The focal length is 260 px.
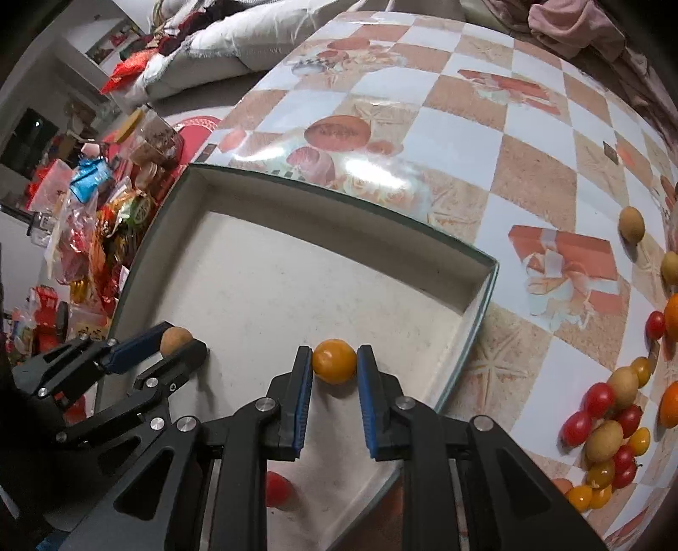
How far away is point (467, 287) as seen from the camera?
0.12 metres

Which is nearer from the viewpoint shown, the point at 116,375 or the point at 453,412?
the point at 453,412

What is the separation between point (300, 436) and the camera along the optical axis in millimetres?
69

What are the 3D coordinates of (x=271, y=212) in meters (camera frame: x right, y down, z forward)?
(-0.040, -0.050, 0.161)

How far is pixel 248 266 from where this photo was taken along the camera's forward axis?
15.7cm

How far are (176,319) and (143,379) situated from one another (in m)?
0.07

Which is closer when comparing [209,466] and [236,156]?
[209,466]

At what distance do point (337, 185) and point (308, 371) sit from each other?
0.373 ft

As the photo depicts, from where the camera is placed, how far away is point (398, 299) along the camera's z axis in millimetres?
129

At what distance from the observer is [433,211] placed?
0.14 meters

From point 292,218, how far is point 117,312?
0.15 meters

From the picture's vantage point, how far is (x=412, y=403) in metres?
0.08

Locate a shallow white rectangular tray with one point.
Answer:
(339, 204)

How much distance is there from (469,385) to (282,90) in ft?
0.95

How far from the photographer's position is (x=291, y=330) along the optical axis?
14.0 centimetres

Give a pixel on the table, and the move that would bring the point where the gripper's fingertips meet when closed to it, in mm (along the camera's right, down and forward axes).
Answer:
(530, 140), offset (144, -146, -3)

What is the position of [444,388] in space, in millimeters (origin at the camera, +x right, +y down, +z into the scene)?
(43, 38, 89)

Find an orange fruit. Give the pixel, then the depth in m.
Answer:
(334, 360), 0.113 m

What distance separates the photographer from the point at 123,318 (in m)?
0.15

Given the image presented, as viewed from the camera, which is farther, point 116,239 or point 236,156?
point 116,239
